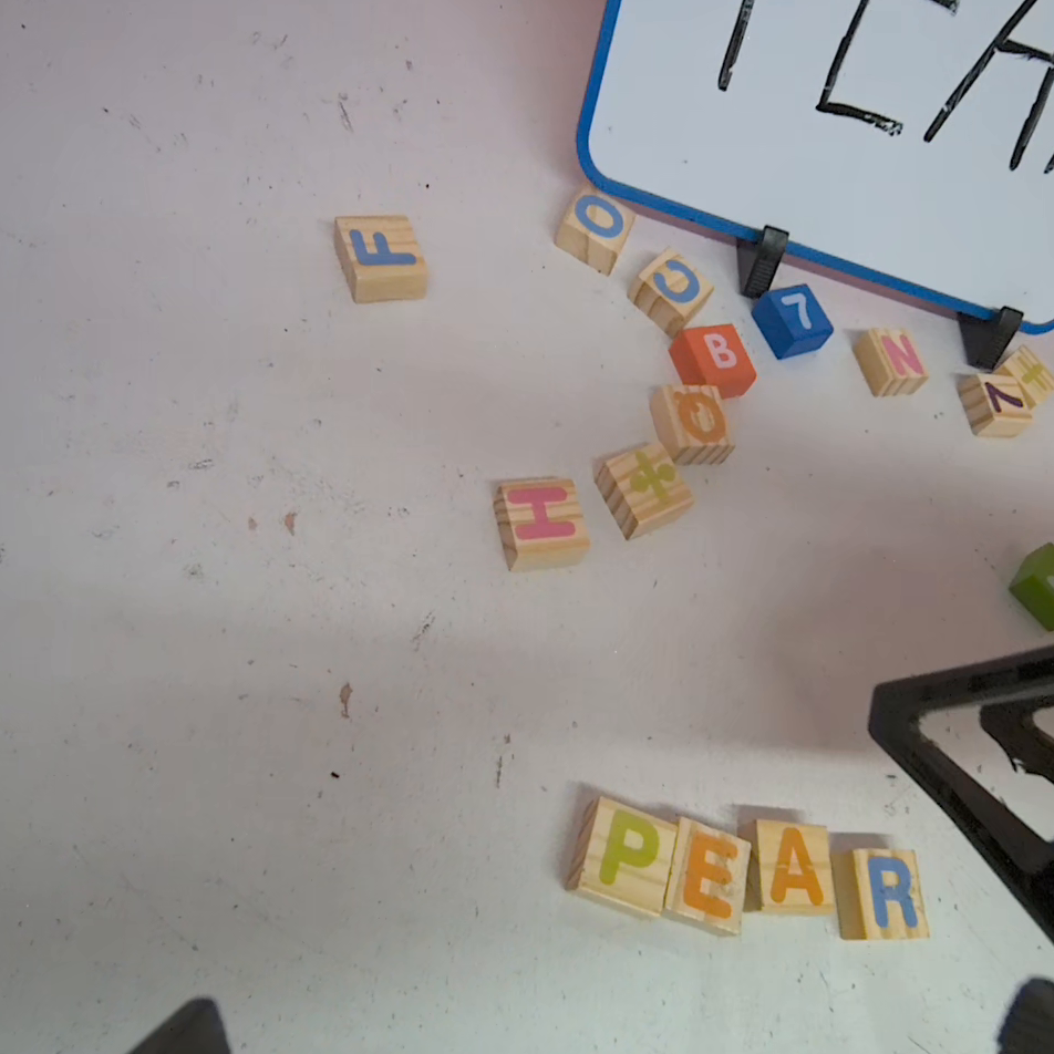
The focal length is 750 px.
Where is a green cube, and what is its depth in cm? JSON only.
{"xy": [1051, 589], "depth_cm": 36.0}
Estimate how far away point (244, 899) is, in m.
0.216
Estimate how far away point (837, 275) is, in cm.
41.6
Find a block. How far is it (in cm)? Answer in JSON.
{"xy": [541, 525], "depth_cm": 27.8}
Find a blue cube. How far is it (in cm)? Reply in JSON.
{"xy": [793, 321], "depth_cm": 36.6}
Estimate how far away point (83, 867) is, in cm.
20.6
